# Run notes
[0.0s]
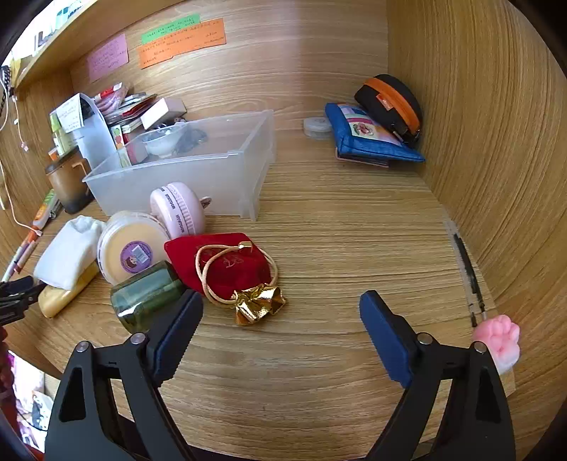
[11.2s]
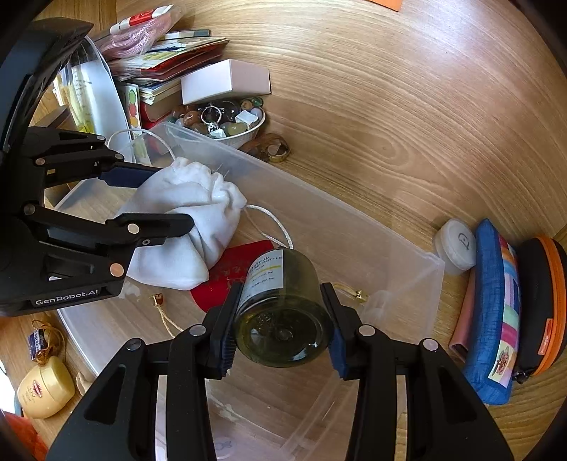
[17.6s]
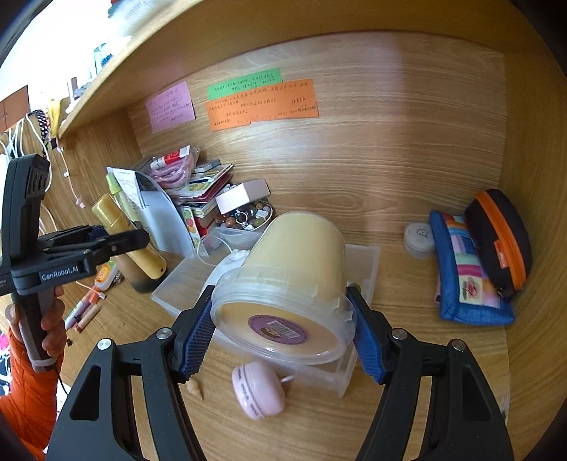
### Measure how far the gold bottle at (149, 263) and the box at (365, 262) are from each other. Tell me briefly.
approx 24.9 cm

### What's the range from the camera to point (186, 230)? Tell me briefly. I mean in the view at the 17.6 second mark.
Close to 38.3 cm.

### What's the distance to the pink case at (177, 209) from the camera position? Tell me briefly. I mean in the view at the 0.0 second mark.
The depth is 17.0 cm.

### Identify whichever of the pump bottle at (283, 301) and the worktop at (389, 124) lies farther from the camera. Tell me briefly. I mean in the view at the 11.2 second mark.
That would be the worktop.

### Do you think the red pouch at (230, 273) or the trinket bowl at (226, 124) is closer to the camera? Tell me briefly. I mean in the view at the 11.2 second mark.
The red pouch is in front.

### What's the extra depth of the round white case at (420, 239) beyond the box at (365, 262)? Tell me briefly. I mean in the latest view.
Approximately 4.4 cm.

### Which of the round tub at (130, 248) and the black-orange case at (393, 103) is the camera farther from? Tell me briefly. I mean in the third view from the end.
That would be the black-orange case.

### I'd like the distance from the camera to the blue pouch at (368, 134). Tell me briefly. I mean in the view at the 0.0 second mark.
Close to 25.1 cm.

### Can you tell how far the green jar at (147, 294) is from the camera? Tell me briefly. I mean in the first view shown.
Somewhere near 11.9 cm.

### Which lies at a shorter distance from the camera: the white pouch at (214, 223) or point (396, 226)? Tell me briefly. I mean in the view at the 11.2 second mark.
The nearer one is the white pouch at (214, 223).

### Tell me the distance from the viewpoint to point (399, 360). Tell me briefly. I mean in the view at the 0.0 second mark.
Maybe 6.2 cm.

